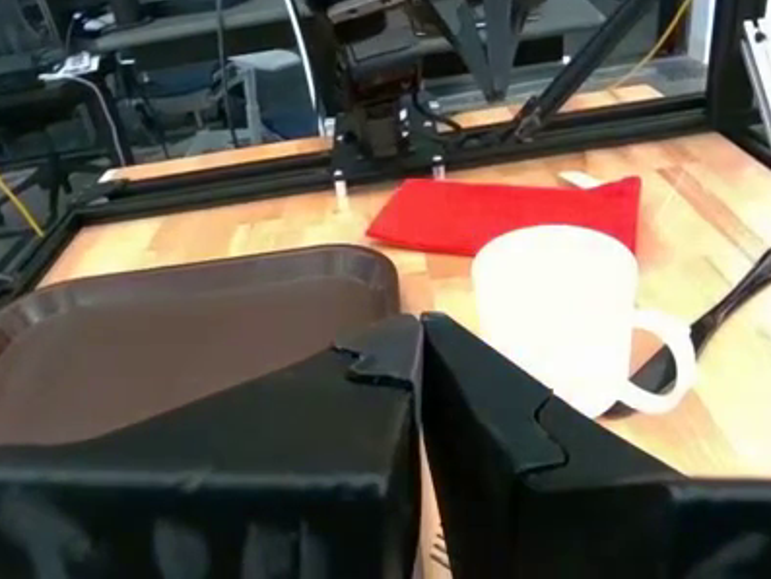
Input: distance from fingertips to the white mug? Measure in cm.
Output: approximately 26.7 cm
